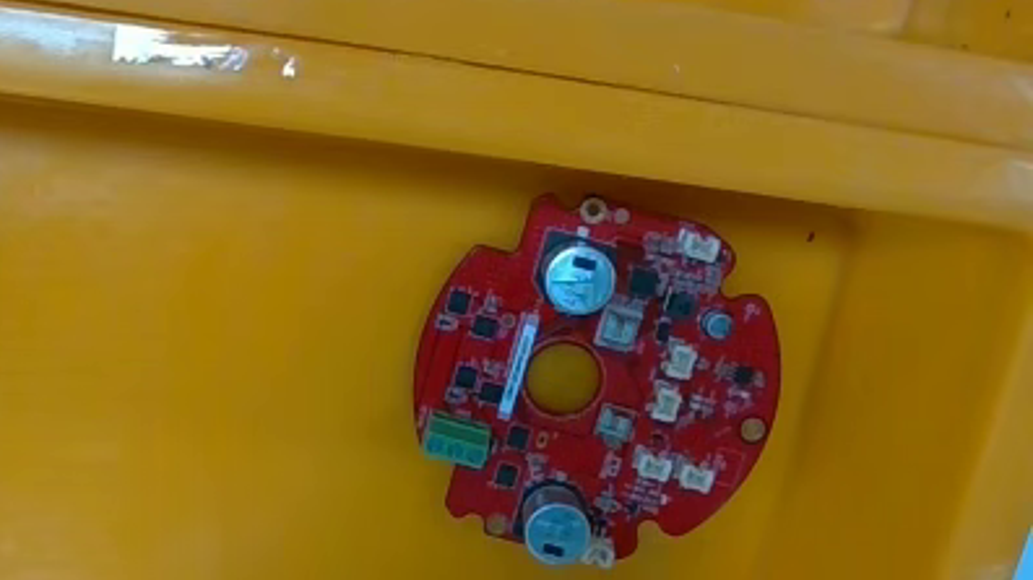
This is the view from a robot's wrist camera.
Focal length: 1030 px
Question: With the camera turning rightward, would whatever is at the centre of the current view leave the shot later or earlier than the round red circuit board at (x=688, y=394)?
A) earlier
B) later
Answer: A

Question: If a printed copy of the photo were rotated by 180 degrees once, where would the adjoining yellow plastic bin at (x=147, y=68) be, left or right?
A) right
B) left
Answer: A

